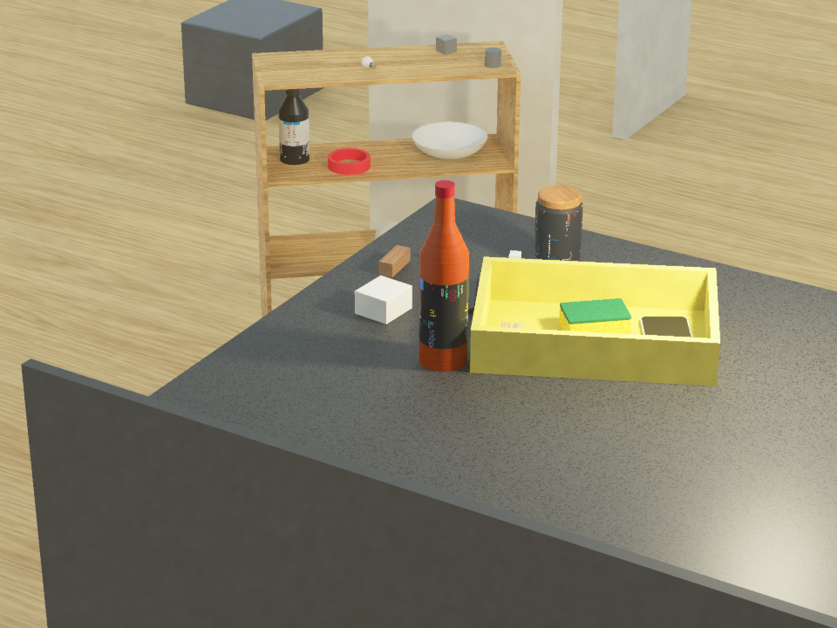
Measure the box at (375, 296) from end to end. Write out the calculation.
True size ≈ 9.6 cm
Edges: (355, 290), (410, 308)
Size in the image = √((410 − 355)² + (308 − 290)²) = 58 px
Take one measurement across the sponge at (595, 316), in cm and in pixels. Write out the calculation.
True size ≈ 11.5 cm
Edges: (559, 316), (631, 316)
Size in the image = 631 − 559 = 72 px
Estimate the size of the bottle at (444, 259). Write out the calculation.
True size ≈ 30.8 cm
Edges: (444, 180), (444, 371)
Size in the image = 371 − 180 = 191 px
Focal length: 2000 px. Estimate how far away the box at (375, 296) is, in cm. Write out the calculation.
Depth = focal length × true size / size in the image = 2000 × 9.6 / 58 = 331.0 cm
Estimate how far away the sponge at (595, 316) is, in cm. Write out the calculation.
Depth = focal length × true size / size in the image = 2000 × 11.5 / 72 = 319.4 cm
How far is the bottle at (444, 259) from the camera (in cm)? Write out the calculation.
Depth = focal length × true size / size in the image = 2000 × 30.8 / 191 = 322.5 cm
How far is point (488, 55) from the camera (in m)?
4.22
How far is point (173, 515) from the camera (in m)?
2.73
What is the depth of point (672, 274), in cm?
326.7
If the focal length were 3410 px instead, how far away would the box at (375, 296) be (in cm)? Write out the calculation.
Depth = focal length × true size / size in the image = 3410 × 9.6 / 58 = 564.4 cm
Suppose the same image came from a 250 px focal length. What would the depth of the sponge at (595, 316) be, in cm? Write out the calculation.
Depth = focal length × true size / size in the image = 250 × 11.5 / 72 = 39.9 cm
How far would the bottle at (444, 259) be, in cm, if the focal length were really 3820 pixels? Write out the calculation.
Depth = focal length × true size / size in the image = 3820 × 30.8 / 191 = 616.0 cm
